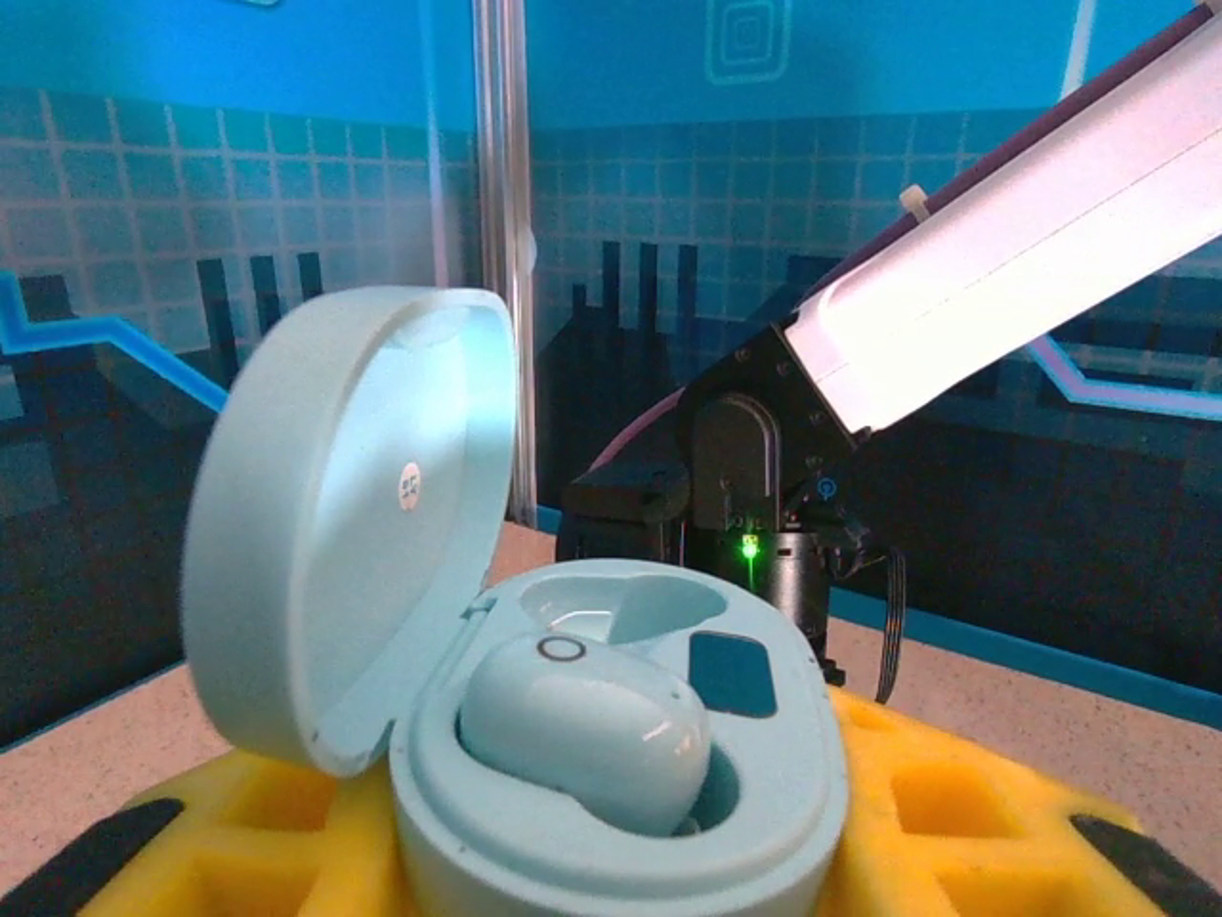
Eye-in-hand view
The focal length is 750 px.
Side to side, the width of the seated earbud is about 0.5 inches.
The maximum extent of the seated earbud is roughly 0.8 inches.
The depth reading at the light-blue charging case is 2.6 inches.
